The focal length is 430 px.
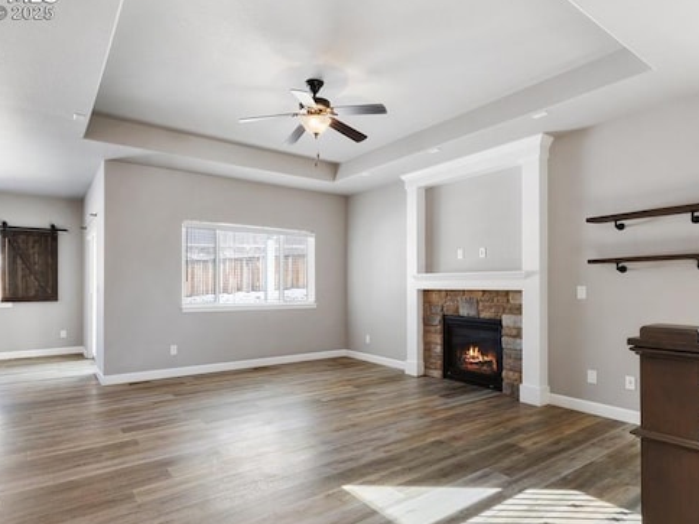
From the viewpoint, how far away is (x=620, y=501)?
2.44 meters

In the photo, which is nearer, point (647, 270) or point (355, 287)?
point (647, 270)

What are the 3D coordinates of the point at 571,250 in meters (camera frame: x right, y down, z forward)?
(2.18, -0.11, 4.32)

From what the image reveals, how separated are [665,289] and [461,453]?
2246 millimetres

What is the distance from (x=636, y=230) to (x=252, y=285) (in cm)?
485

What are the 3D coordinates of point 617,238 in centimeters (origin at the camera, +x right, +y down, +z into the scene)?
(242, -20, 399)

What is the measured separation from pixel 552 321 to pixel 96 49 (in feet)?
14.8

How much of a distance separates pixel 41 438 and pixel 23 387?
6.92ft

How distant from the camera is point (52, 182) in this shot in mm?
6333

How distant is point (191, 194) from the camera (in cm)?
584

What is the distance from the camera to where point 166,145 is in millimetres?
4959

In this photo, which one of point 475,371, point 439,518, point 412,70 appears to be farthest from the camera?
point 475,371

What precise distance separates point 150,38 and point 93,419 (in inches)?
127

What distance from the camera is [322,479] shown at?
2.68 m

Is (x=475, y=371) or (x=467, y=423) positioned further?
(x=475, y=371)

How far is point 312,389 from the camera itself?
16.2 ft

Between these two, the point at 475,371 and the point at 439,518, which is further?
the point at 475,371

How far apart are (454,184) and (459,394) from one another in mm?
2603

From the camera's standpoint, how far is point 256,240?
6.60 metres

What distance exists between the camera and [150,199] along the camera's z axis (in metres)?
5.53

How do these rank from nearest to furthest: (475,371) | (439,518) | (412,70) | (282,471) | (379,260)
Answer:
(439,518) → (282,471) → (412,70) → (475,371) → (379,260)

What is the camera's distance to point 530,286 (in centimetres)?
453

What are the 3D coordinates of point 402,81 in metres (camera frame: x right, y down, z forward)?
(0.46, -1.57, 3.86)
